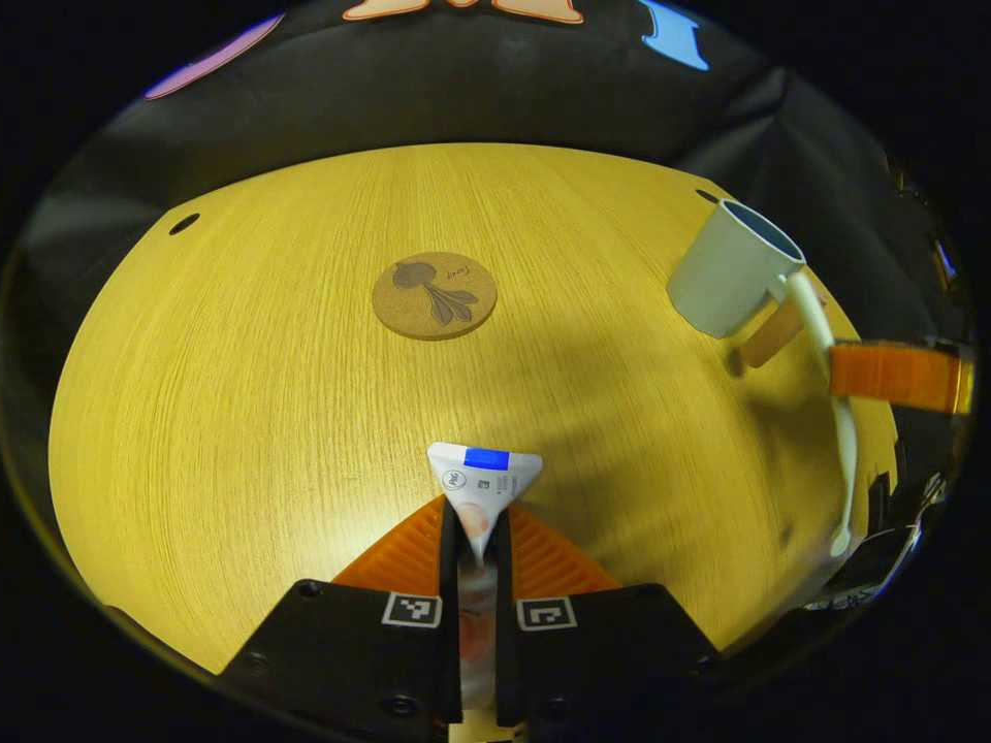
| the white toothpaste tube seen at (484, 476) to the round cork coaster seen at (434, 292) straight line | 13.8 centimetres |
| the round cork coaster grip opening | 8.3 centimetres |
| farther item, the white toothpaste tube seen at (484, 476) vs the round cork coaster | the round cork coaster |
